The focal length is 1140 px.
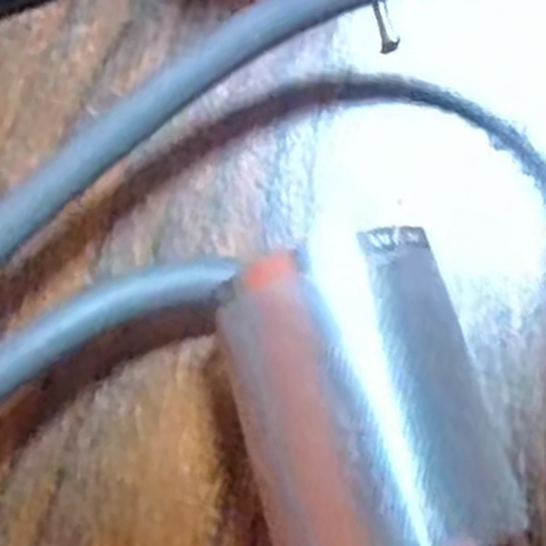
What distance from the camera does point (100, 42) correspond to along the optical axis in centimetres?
17.6

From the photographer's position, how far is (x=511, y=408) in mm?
164

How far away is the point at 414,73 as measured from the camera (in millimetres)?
174

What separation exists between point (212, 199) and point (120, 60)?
0.088 feet

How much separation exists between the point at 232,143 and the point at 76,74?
0.027 m

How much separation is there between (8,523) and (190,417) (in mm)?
29

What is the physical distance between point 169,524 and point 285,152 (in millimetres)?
56

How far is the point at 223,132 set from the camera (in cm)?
17.3

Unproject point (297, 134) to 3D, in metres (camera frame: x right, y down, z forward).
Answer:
(0.004, -0.021, 0.173)

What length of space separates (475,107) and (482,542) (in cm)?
6.8

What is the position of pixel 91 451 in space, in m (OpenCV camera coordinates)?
(-0.026, 0.025, 0.165)

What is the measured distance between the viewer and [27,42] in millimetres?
177

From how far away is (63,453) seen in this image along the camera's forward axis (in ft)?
0.539

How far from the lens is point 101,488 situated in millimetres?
164

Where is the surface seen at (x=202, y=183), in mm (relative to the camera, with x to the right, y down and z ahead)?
(-11, -14, 172)

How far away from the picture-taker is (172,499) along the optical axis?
0.536 feet

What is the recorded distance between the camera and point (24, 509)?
16.3cm
